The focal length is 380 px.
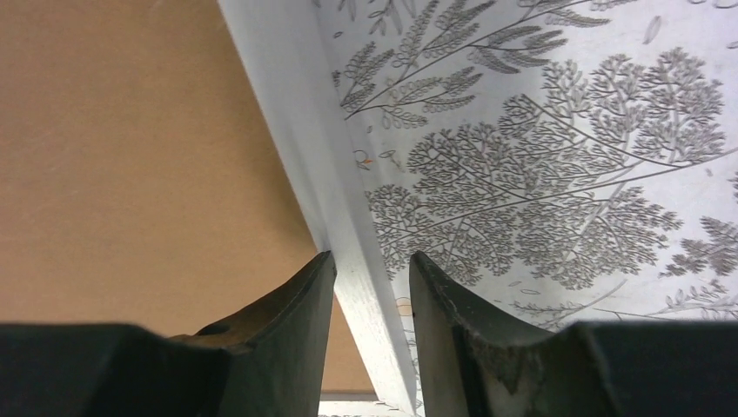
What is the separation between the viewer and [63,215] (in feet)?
0.531

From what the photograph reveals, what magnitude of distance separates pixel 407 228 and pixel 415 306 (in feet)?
0.162

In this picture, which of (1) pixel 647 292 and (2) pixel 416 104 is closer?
(2) pixel 416 104

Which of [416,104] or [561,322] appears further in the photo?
[561,322]

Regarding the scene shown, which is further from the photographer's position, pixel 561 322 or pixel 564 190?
pixel 561 322

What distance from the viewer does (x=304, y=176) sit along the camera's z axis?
0.143 meters

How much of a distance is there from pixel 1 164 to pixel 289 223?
0.381ft

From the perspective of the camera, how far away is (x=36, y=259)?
0.585 ft

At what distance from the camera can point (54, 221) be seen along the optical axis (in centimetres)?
16.4

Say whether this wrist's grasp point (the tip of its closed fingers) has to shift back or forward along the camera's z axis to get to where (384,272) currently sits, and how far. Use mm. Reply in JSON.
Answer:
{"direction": "forward", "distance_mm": 34}

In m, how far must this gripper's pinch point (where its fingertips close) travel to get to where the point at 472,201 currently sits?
0.049

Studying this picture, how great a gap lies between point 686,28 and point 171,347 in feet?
0.497

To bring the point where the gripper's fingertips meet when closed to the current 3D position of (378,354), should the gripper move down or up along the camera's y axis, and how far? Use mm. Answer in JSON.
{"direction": "down", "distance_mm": 56}

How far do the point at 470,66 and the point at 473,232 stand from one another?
0.071 meters

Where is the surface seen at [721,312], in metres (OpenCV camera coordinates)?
(0.164, 0.047, 0.175)

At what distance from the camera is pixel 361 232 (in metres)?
0.161

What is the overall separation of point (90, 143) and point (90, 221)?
1.59 inches

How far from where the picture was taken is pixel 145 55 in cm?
12.4

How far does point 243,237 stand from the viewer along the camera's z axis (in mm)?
164

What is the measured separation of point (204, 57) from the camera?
0.403 ft

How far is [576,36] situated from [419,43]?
0.048m

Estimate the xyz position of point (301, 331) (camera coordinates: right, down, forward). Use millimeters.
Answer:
(-16, 27, 86)

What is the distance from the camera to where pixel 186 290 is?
0.185m

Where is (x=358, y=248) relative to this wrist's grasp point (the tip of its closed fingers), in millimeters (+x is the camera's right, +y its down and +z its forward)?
(-5, -3, 13)

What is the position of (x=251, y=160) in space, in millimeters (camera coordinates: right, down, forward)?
(-46, -20, 143)

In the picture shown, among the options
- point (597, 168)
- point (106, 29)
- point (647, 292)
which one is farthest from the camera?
point (647, 292)

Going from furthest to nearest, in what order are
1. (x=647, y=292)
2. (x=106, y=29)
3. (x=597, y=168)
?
(x=647, y=292)
(x=597, y=168)
(x=106, y=29)
